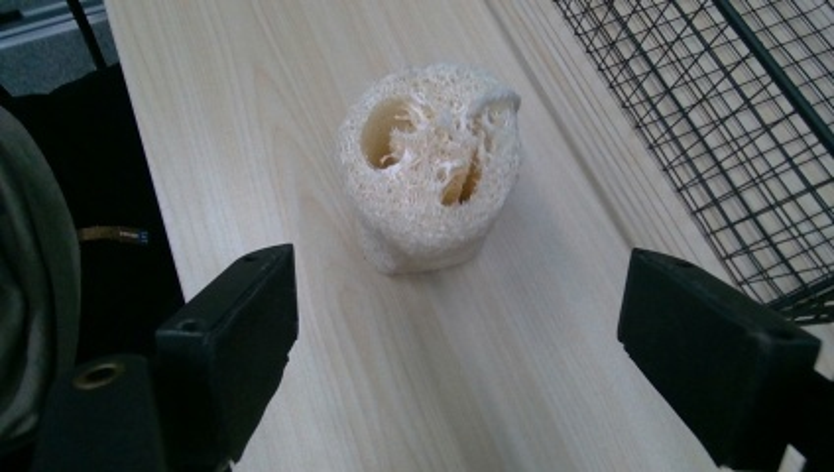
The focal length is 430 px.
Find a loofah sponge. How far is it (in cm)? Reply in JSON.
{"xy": [429, 144], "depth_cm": 13.8}
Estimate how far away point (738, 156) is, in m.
0.222
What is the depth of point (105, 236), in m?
0.318
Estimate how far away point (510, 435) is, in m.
0.184
